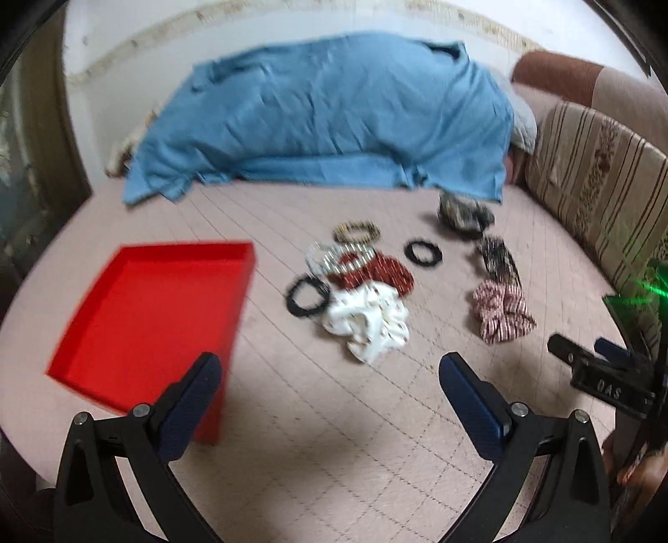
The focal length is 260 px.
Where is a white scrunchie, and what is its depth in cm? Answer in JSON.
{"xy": [370, 313], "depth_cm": 20.6}
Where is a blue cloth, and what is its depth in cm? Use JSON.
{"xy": [376, 110], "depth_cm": 44.9}
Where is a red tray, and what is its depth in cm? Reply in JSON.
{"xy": [161, 304], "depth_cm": 26.5}
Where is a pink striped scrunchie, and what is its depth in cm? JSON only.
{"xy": [499, 304], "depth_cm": 24.9}
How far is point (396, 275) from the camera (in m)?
0.293
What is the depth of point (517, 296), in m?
0.256
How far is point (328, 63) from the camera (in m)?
0.454
